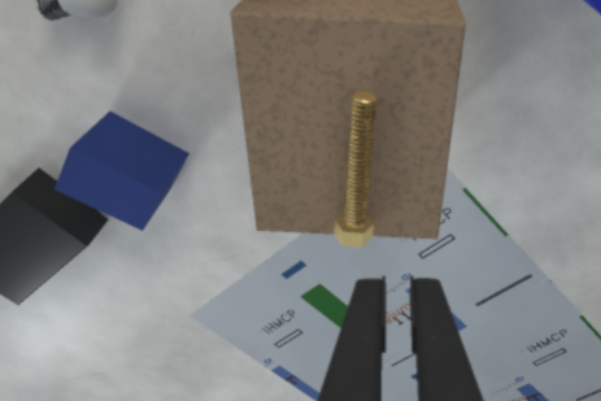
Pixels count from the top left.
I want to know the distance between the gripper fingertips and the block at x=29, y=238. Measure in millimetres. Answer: 258 millimeters
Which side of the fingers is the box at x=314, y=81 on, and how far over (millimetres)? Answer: 27 millimeters left
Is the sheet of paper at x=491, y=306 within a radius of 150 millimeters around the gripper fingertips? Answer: No
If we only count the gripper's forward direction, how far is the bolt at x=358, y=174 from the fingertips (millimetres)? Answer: 50 millimeters
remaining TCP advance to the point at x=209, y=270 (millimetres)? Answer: 151 millimeters
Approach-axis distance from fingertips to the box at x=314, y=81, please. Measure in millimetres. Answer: 61 millimeters
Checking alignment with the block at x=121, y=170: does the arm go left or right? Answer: Left
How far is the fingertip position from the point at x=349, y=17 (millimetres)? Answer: 82 millimeters
